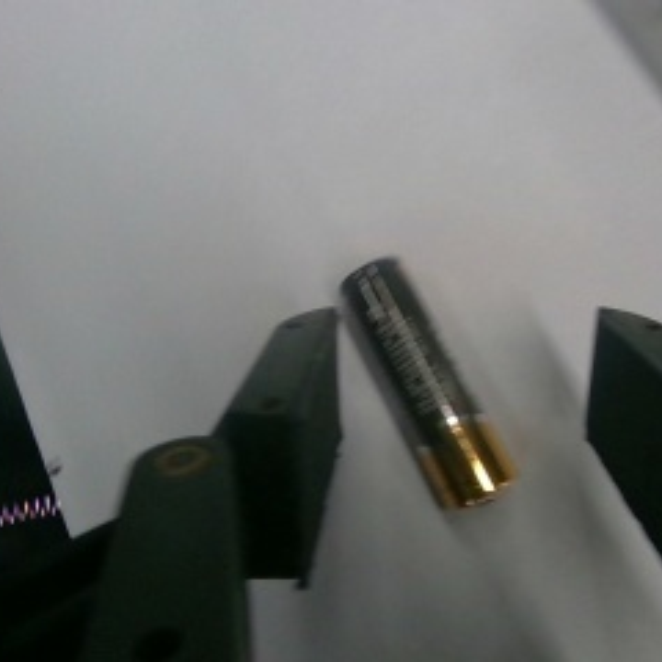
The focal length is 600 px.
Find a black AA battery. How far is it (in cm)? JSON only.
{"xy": [426, 379], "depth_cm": 11.1}
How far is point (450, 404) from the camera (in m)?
0.111
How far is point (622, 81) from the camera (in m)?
0.135
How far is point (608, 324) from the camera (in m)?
0.088
